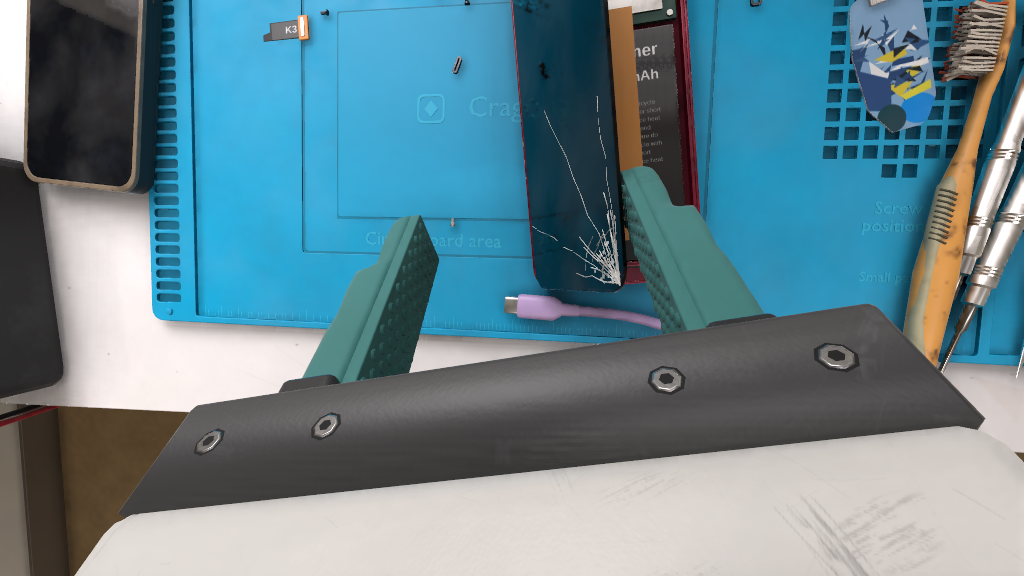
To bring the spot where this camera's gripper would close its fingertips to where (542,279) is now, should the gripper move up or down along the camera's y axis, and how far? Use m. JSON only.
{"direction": "down", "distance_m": 0.020}

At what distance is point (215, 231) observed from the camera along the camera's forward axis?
0.236m

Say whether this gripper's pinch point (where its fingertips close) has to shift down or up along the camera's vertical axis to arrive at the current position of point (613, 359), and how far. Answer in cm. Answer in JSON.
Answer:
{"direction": "down", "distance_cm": 3.4}

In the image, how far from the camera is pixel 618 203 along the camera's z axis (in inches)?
5.26

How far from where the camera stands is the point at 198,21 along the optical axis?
0.230 meters

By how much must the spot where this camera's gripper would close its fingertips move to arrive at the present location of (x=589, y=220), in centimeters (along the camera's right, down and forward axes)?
(2.3, 0.1, 0.0)

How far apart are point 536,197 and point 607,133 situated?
0.061m

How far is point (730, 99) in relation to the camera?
0.195 m

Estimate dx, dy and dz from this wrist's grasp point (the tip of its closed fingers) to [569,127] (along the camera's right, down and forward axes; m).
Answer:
(0.017, -0.034, 0.007)

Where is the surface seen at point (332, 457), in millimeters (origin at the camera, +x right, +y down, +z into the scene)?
(-25, 24, 62)

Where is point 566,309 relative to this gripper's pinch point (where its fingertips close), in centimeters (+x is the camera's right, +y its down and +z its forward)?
(2.2, 3.4, 5.5)

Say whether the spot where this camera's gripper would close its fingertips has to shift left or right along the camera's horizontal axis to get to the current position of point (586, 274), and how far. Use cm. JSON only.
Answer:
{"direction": "right", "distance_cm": 2.3}

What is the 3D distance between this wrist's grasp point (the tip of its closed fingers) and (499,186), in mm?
68

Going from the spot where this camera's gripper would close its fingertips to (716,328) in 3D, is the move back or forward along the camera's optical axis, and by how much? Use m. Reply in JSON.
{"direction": "back", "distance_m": 0.087}

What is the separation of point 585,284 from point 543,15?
0.346ft

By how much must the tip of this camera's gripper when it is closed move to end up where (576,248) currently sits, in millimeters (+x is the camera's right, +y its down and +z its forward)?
(20, 9, 12)

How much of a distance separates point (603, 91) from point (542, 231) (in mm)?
68

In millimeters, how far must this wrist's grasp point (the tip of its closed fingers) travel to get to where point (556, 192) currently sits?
30

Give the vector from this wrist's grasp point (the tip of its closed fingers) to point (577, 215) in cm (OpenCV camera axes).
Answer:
(2.0, -0.2, 0.8)

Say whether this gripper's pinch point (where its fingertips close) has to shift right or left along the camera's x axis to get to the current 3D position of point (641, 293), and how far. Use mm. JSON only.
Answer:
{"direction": "right", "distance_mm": 57}
